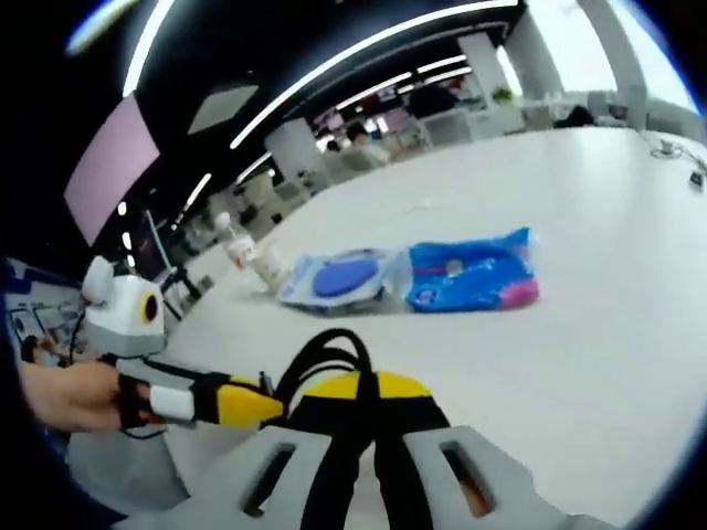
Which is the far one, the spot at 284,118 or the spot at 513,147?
the spot at 284,118
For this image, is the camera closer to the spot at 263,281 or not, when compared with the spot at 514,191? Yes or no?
no
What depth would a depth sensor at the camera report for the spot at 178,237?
414.9 centimeters
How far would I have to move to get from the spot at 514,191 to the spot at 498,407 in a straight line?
35.3 centimeters
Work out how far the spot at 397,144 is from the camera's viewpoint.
302.1 centimeters
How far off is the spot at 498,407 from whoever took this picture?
11.5 centimeters
